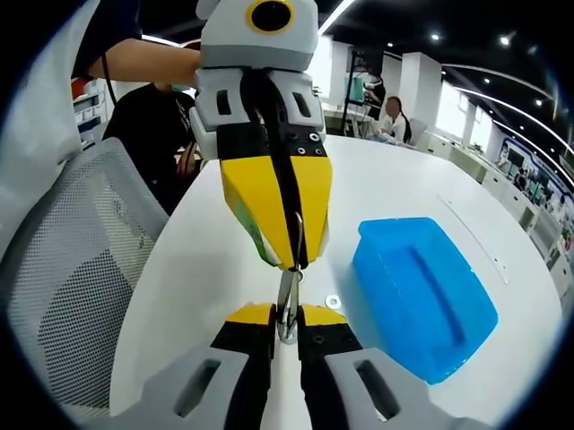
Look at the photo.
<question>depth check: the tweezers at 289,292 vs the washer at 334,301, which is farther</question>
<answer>washer</answer>
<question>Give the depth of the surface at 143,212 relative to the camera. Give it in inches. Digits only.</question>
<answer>8.6</answer>
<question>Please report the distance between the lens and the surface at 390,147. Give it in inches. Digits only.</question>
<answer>28.1</answer>
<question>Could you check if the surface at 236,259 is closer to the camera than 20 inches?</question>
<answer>yes</answer>
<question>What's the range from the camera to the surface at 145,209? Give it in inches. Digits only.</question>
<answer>8.6</answer>
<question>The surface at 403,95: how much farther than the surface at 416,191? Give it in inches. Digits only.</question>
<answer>100.1</answer>
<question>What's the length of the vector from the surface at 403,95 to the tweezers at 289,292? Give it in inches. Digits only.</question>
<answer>183.7</answer>
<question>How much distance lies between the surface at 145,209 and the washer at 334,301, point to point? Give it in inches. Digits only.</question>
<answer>10.8</answer>
